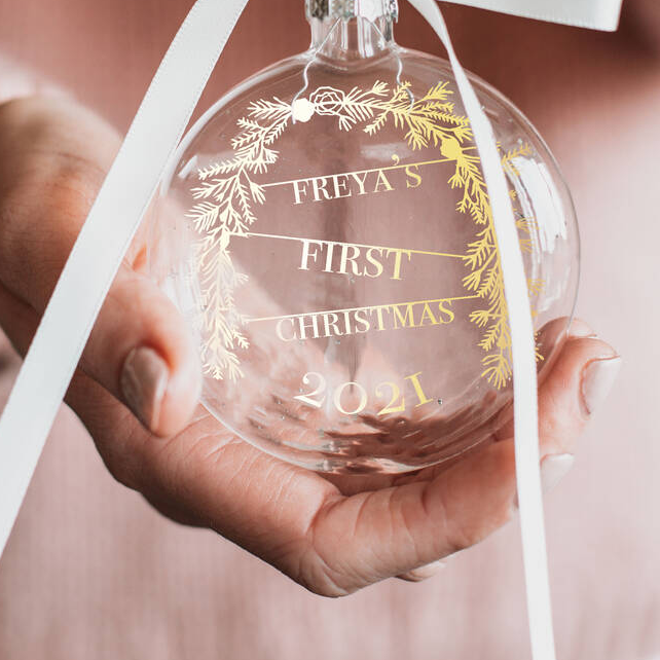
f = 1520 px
1. what is distance of the silver bauble cap to the camera
In m, please.
0.295 meters
